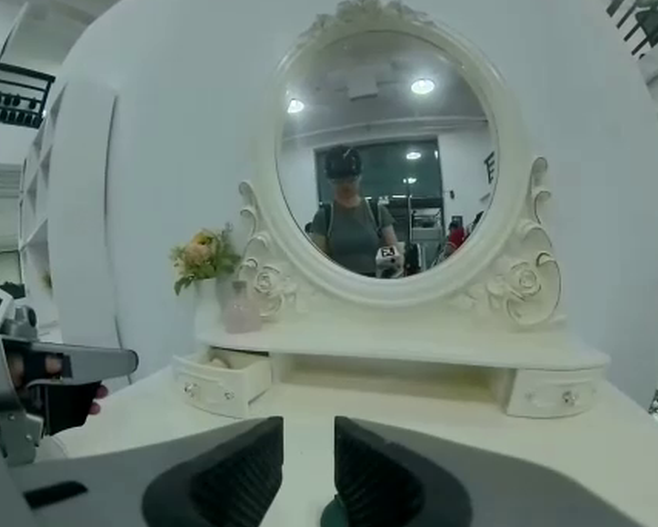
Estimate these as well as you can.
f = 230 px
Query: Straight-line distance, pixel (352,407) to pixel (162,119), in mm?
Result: about 993 mm
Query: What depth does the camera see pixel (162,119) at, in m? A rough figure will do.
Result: about 0.64 m
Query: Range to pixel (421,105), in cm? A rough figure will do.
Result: about 44 cm
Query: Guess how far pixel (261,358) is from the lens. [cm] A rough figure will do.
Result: about 39 cm
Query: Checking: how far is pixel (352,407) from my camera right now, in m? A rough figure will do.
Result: about 0.31 m
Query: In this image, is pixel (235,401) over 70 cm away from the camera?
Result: no
